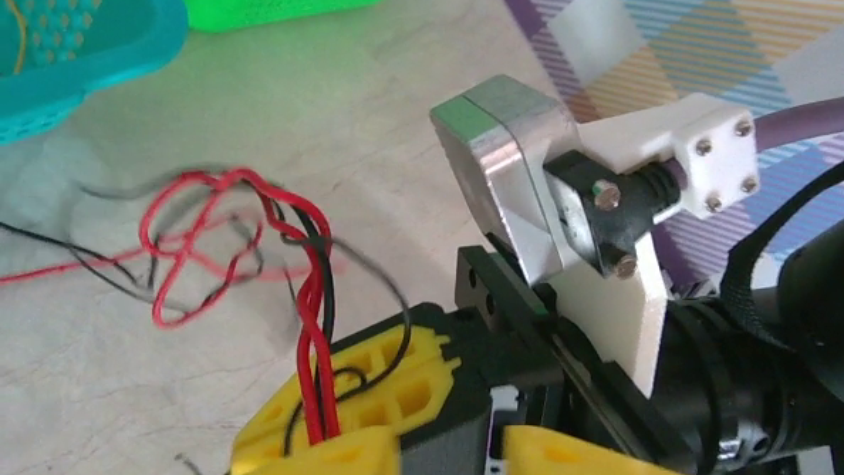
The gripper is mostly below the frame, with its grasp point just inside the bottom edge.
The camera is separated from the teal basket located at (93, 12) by 26 centimetres.
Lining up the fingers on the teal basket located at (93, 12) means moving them 16 centimetres left and 6 centimetres up.
